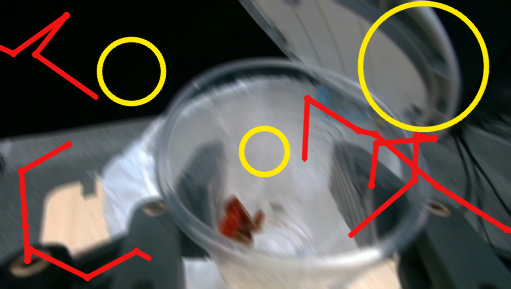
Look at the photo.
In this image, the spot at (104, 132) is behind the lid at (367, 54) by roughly 121 centimeters.
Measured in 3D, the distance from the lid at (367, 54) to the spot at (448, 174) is 149 centimeters.
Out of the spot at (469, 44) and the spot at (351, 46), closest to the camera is the spot at (351, 46).
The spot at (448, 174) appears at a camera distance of 133 centimeters.
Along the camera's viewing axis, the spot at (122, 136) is 138 centimeters out.
